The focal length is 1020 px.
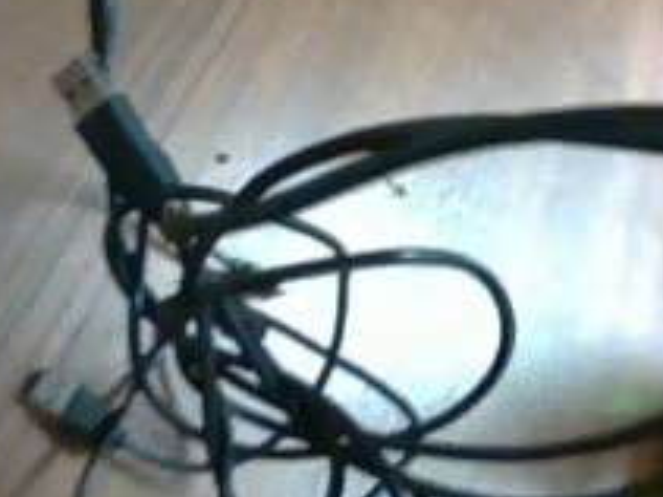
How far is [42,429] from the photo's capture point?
31.2cm

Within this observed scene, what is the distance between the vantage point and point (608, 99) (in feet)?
1.888

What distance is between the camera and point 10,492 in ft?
0.985

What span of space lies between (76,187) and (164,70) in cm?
6.4

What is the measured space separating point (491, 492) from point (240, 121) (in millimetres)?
187

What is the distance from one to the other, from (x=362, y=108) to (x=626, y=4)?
0.244 meters

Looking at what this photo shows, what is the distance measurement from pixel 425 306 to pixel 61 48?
0.186 metres

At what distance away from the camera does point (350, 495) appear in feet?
1.267

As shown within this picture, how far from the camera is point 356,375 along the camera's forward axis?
0.404 m

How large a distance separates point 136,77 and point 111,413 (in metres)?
0.125

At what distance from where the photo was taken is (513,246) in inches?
19.26

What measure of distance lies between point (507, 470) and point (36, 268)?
0.746ft

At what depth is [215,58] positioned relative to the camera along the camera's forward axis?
0.400 metres

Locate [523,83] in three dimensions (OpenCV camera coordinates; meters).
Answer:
(0.094, -0.083, 0.529)

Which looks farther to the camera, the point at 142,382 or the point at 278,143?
the point at 278,143

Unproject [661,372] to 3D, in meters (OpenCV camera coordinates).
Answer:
(0.166, 0.064, 0.541)

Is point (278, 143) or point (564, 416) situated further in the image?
point (564, 416)

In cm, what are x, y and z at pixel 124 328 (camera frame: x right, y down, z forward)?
(-7.1, 2.7, 34.1)

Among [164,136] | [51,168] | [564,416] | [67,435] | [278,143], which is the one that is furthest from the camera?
[564,416]

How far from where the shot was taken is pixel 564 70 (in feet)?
1.823

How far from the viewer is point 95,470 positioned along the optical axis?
1.051 feet

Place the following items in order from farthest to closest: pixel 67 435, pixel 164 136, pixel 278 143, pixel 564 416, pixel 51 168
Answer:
pixel 564 416
pixel 278 143
pixel 164 136
pixel 51 168
pixel 67 435
